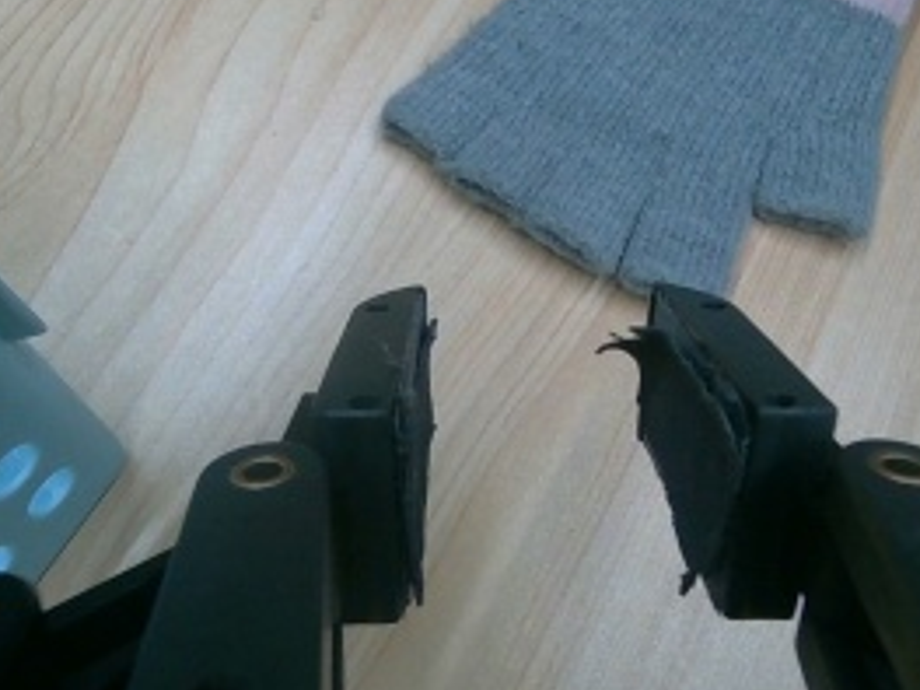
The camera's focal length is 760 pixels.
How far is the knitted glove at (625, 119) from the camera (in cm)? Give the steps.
Physical size ≈ 12.9 cm
Endpoints: (386, 119), (883, 119)
Size in the image = 883 − 386 = 497 px
Distance from the camera = focal length × physical size / size in the image = 760 × 12.9 / 497 = 19.7 cm
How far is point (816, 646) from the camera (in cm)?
7.7
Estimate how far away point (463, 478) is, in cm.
15.7
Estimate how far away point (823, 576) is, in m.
0.078
